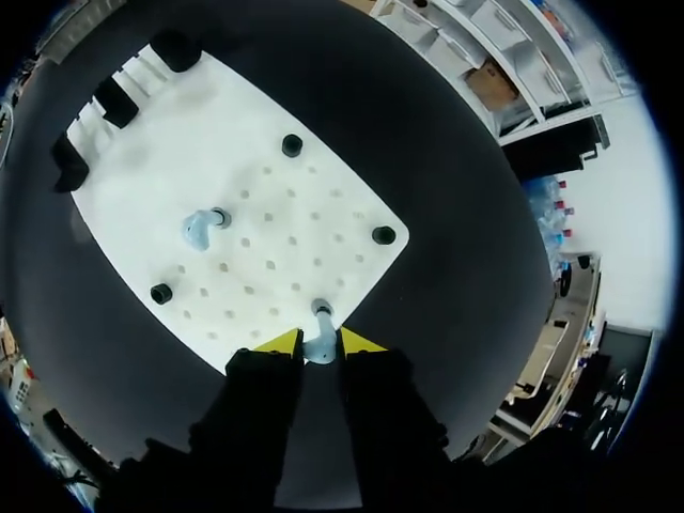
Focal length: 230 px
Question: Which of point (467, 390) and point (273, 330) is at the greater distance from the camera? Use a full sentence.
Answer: In this photo, of point (467, 390) and point (273, 330), the more distant one is point (467, 390).

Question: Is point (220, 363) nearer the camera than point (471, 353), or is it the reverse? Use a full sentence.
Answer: Of point (471, 353) and point (220, 363), the one nearer the lens is point (220, 363).

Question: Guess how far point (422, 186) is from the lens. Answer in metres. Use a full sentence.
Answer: In this image, the depth of point (422, 186) is roughly 0.162 m.

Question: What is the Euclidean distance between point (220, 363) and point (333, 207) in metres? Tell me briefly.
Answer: Straight-line distance, point (220, 363) to point (333, 207): 0.127 m.

